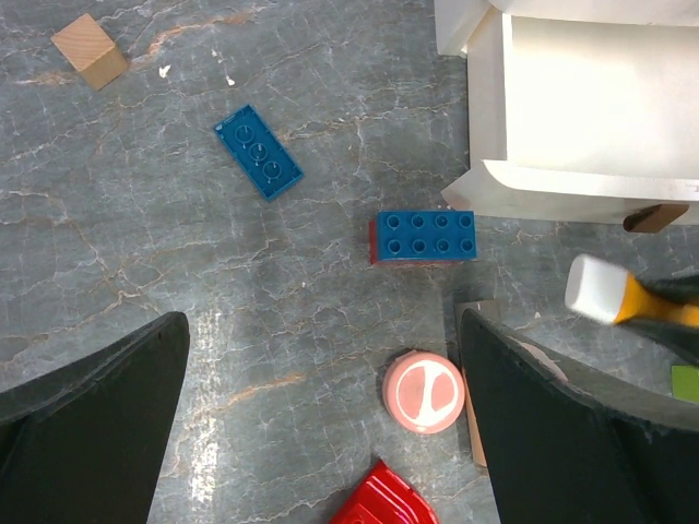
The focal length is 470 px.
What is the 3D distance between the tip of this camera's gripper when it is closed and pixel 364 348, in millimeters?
191

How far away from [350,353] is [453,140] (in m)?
0.177

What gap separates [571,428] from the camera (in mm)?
85

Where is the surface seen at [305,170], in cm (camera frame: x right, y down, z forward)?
(-3.3, -6.6, 34.1)

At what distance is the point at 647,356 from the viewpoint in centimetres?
36.5

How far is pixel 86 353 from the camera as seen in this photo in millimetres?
307

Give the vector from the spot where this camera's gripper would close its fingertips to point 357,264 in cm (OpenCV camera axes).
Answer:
(1.4, -1.7, 19.1)

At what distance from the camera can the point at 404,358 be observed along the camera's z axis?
323mm

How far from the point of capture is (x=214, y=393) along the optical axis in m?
0.316

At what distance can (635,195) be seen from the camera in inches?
11.37

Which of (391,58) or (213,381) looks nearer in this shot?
(213,381)

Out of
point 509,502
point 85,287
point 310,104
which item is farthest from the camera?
point 310,104

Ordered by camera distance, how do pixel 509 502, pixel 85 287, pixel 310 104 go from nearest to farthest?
pixel 509 502, pixel 85 287, pixel 310 104

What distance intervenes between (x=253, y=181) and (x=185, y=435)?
0.177 meters

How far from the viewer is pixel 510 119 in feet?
0.937

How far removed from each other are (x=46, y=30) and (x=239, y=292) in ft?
0.764

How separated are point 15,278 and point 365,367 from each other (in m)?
0.245

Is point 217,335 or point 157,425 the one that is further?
point 217,335

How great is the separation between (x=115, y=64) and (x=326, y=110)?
149 mm

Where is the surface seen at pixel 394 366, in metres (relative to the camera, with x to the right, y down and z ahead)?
(0.030, 0.071, 0.324)

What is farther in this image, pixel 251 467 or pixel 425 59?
pixel 425 59

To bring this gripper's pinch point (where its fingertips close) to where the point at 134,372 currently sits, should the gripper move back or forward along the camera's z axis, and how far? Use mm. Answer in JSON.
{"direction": "back", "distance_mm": 45}

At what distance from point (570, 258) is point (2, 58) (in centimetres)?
43.7

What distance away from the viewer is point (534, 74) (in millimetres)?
370

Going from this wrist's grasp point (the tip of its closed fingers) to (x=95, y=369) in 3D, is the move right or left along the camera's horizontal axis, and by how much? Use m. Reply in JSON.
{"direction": "left", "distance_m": 0.043}

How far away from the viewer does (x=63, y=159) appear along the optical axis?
0.317m

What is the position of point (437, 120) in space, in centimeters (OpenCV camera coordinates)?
(6.6, -10.7, 36.0)
